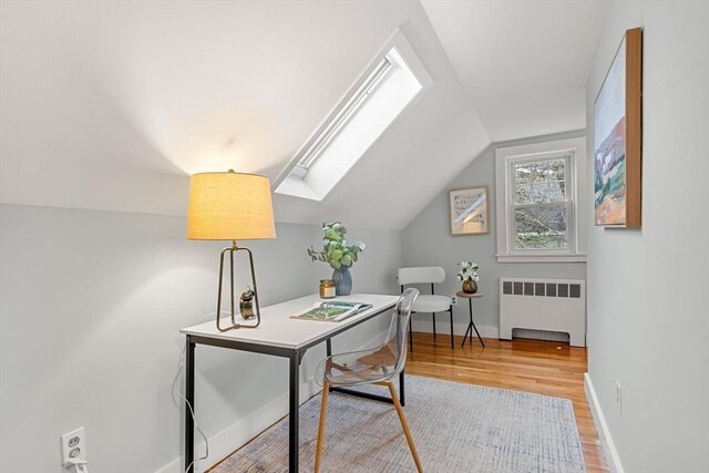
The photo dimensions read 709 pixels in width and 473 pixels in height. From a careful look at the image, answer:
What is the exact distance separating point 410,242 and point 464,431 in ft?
8.28

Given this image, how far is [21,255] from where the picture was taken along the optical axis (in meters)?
1.15

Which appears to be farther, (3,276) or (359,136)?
(359,136)

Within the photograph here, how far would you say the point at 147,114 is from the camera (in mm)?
1232

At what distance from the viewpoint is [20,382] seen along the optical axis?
1.15 metres

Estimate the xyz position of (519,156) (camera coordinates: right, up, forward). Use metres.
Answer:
(1.70, 0.82, 3.81)

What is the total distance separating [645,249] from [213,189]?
1496 mm

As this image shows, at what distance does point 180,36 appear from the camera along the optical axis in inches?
43.3

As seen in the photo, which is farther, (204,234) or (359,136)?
(359,136)

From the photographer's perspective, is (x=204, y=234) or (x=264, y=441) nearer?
(x=204, y=234)

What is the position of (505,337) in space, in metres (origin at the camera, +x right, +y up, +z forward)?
(1.56, -1.04, 3.82)

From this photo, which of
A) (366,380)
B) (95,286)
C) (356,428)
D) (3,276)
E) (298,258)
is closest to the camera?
(3,276)

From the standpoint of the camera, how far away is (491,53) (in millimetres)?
2096

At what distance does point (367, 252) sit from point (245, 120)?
2129 millimetres

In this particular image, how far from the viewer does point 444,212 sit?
4176 millimetres

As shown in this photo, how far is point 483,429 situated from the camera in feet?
6.81

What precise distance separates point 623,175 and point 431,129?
161 cm

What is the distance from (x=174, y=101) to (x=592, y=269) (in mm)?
2377

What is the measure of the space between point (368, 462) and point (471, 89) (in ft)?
7.78

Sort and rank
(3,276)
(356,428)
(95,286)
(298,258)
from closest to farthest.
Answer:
(3,276) < (95,286) < (356,428) < (298,258)

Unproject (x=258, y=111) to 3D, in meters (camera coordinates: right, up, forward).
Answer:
(-0.40, 0.52, 1.55)

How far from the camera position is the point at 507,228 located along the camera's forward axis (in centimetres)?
388

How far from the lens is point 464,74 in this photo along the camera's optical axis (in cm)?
235
